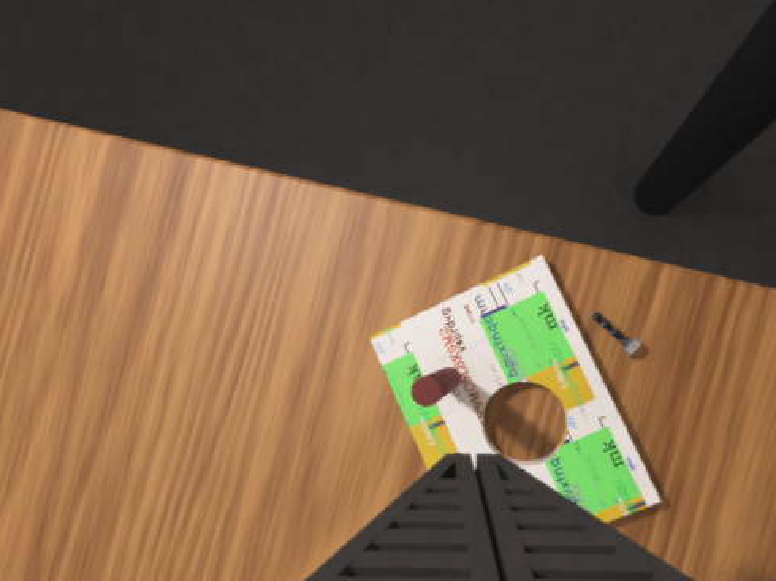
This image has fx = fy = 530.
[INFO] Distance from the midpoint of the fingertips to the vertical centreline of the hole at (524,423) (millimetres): 13mm
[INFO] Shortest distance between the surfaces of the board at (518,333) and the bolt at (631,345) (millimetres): 7mm
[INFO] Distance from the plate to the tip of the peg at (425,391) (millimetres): 55mm
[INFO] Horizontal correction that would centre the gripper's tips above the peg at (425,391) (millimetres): 23mm
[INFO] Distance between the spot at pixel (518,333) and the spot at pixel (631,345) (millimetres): 44mm
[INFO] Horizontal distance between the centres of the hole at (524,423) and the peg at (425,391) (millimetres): 36mm
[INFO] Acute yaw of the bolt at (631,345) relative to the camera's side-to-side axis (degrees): 42 degrees
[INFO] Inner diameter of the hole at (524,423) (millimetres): 35mm
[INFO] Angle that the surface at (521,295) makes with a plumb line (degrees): 90 degrees
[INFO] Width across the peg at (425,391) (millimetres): 10mm
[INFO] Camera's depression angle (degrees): 75 degrees
